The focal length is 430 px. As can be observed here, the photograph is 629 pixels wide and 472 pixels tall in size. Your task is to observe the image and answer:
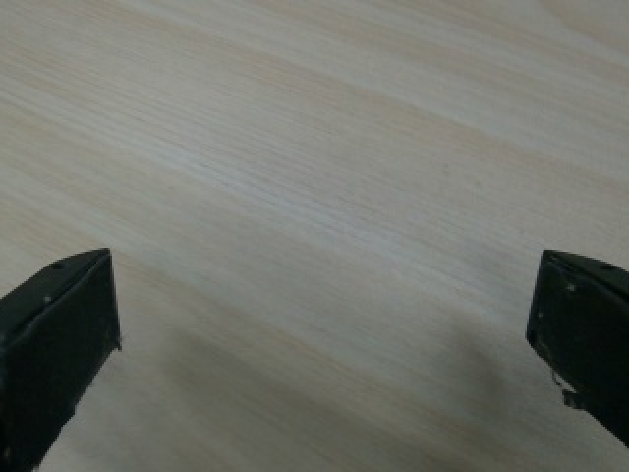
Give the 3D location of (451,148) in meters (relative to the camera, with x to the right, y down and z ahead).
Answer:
(0.041, -0.027, 0.134)

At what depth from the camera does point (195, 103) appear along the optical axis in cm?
13.6

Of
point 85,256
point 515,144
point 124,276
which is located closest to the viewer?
point 85,256

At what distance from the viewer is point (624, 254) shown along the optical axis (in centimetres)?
12.4

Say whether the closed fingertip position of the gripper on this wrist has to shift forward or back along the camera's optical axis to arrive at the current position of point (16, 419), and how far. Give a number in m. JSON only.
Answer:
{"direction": "back", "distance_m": 0.059}

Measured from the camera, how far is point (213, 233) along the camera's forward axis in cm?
12.1

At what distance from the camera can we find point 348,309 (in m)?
0.115

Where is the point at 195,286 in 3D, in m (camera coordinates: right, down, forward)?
(-0.033, 0.014, 0.116)

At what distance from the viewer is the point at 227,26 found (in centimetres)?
14.9

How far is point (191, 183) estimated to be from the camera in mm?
126

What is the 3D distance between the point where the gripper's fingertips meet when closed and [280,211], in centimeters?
2.0

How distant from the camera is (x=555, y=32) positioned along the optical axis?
0.150 m

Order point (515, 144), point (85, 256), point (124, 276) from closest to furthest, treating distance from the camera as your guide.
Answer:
1. point (85, 256)
2. point (124, 276)
3. point (515, 144)

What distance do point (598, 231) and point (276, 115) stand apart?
0.327 ft

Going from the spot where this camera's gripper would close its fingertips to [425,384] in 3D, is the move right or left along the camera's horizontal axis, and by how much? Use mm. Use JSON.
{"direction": "right", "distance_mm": 28}

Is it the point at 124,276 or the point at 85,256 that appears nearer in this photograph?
the point at 85,256

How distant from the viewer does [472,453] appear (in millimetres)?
105

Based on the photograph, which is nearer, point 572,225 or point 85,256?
point 85,256

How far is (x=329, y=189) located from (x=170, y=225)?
0.156 ft

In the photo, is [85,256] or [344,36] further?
[344,36]

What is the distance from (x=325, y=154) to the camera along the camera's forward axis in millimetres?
131

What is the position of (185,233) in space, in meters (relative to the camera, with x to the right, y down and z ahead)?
(-0.037, -0.001, 0.121)

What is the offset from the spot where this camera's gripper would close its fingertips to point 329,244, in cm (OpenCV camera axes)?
(0.4, -0.4, 0.9)

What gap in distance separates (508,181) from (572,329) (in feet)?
0.199

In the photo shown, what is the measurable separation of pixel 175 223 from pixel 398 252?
2.51 inches

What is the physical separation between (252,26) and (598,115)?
11.7cm
